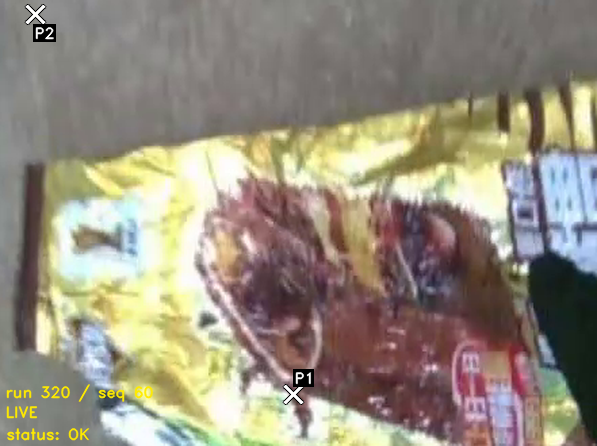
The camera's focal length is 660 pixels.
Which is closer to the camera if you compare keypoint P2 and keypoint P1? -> keypoint P1
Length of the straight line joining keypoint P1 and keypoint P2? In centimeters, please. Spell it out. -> seventeen centimetres
